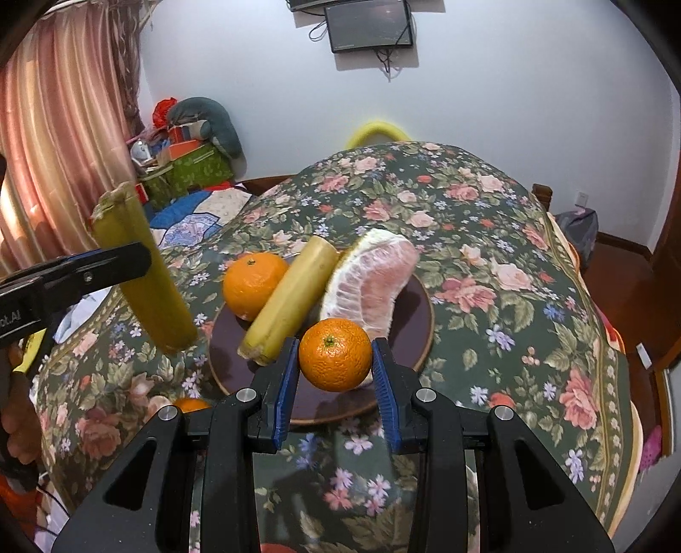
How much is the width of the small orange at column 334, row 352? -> 31 millimeters
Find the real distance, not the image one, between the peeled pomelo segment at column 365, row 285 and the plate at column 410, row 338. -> 55 millimeters
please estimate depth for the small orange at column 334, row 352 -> 103 millimeters
